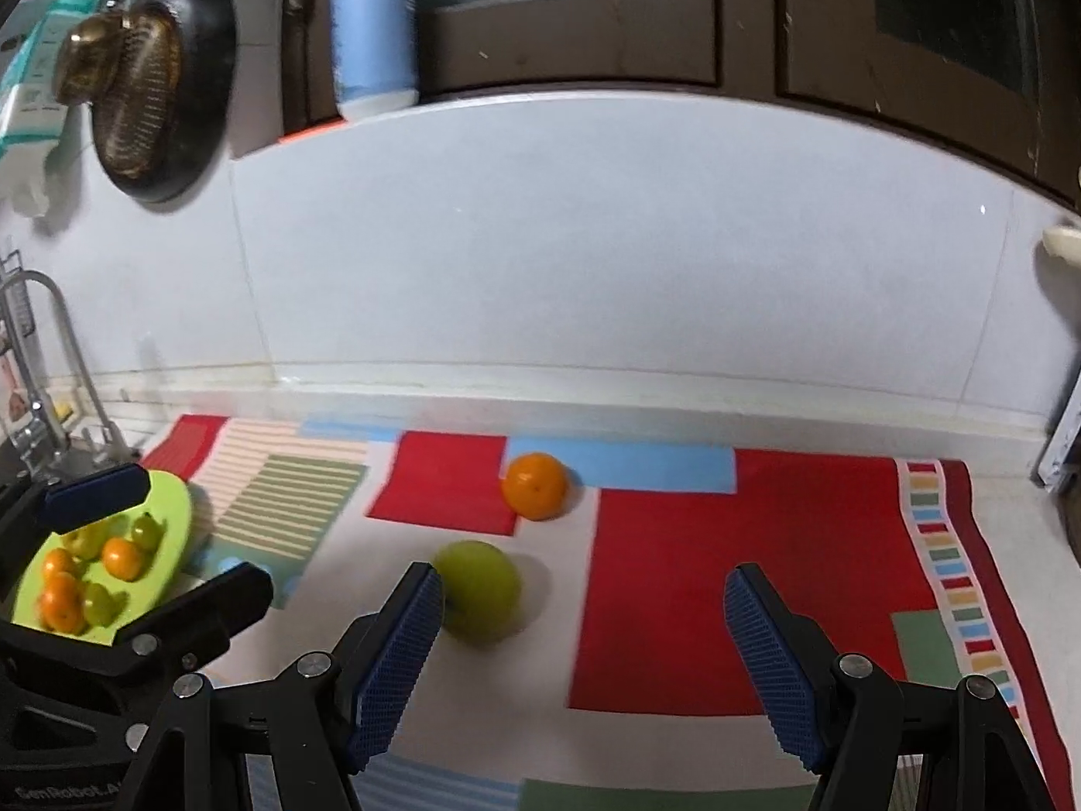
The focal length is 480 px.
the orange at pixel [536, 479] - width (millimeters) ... 40
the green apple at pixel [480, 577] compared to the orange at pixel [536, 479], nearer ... green apple
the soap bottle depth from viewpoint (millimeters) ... 229
